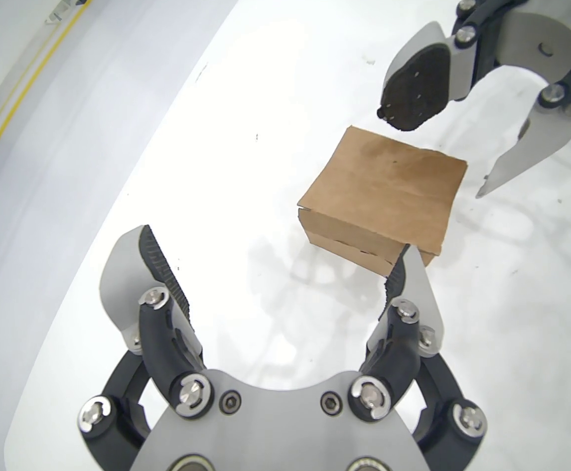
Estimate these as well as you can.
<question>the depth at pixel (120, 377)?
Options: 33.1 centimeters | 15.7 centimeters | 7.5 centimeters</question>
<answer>7.5 centimeters</answer>
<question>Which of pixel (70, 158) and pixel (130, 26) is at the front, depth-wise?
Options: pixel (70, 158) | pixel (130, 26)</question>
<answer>pixel (70, 158)</answer>
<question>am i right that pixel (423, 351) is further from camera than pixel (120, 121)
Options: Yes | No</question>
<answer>No</answer>
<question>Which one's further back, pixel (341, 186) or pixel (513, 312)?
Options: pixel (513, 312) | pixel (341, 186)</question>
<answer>pixel (513, 312)</answer>
